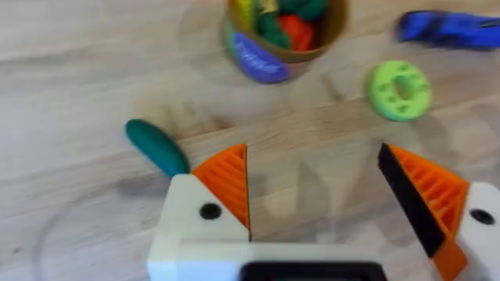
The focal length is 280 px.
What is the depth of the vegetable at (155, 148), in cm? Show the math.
True size ≈ 3.3 cm
Opposite edges: (147, 158), (168, 136)
Size in pixels = √((168 − 147)² + (158 − 136)²) = 30 px
Distance = focal length × true size / size in pixels = 280 × 3.3 / 30 = 30.8 cm
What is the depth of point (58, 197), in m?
0.305
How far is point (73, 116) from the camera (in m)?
0.325
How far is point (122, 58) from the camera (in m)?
0.352
